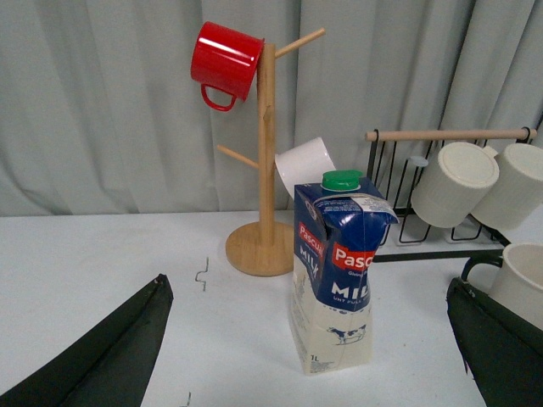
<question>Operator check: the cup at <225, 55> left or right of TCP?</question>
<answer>left</answer>
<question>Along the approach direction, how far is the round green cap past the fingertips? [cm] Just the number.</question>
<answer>16.9</answer>
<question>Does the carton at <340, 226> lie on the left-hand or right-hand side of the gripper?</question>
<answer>right</answer>
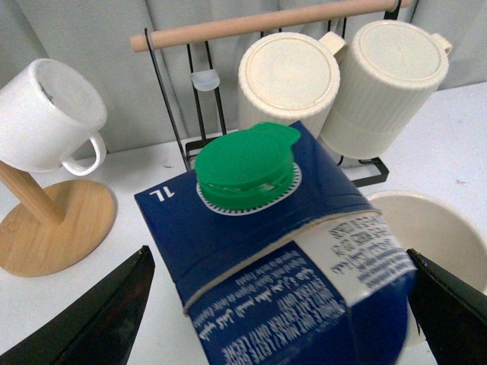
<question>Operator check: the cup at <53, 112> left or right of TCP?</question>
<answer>left</answer>
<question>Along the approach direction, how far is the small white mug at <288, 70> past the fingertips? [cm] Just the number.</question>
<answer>15.3</answer>
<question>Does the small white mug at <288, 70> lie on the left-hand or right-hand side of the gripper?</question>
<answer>right</answer>
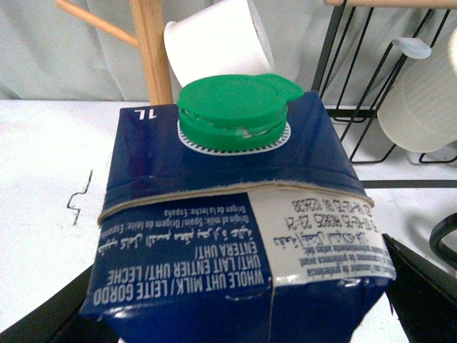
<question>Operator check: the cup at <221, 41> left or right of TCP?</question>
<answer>left</answer>
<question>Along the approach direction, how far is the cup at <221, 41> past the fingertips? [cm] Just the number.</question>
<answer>14.0</answer>
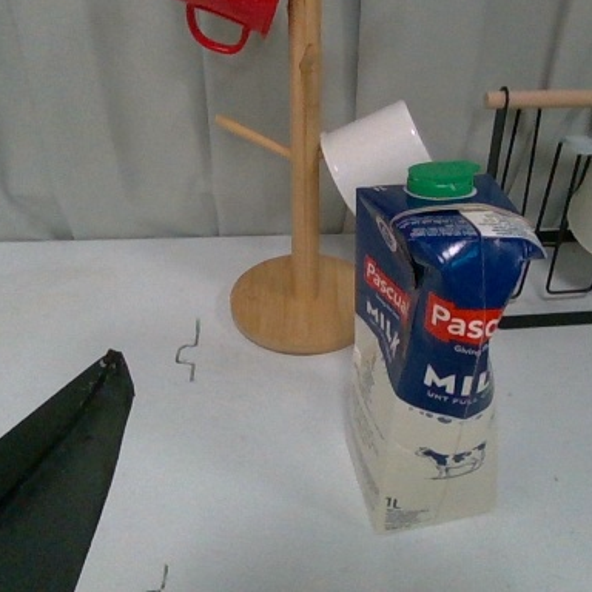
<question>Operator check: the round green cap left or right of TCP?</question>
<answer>right</answer>
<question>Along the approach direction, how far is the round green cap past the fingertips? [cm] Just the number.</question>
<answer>16.8</answer>
